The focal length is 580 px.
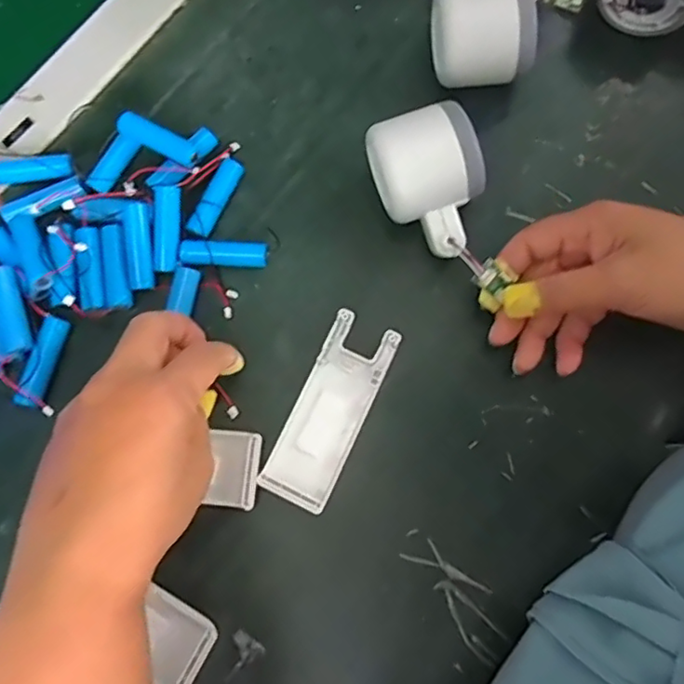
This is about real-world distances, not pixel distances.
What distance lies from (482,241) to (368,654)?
0.240 m

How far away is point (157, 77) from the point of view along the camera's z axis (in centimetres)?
37.5

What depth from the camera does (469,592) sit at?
1.069 feet

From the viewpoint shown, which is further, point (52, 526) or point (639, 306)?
point (639, 306)

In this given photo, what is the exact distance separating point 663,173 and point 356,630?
0.322 meters

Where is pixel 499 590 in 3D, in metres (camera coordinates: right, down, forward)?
(0.084, 0.129, 0.324)

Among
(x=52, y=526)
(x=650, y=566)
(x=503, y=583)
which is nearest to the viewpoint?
(x=52, y=526)

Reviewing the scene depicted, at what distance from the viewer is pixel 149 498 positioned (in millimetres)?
250

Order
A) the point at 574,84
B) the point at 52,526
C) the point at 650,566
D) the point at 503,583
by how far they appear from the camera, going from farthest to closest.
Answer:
the point at 574,84 → the point at 503,583 → the point at 650,566 → the point at 52,526

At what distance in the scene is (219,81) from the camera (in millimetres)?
373

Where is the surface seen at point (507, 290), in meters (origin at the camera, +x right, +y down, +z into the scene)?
(0.090, -0.029, 0.310)

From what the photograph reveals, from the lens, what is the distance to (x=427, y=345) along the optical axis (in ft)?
1.130

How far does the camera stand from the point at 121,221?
0.349 m

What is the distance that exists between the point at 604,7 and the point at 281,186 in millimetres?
239

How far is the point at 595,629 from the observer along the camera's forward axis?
0.871 feet

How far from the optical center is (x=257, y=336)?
353 millimetres

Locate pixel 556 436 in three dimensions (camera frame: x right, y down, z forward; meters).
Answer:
(0.122, 0.052, 0.333)

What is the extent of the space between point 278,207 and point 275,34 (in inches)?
4.94

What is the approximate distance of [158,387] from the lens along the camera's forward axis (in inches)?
10.38

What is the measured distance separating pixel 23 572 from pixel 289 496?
0.422 feet

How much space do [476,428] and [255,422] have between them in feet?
0.413

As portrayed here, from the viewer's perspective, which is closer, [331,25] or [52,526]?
[52,526]

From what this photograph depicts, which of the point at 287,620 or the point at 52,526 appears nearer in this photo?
the point at 52,526
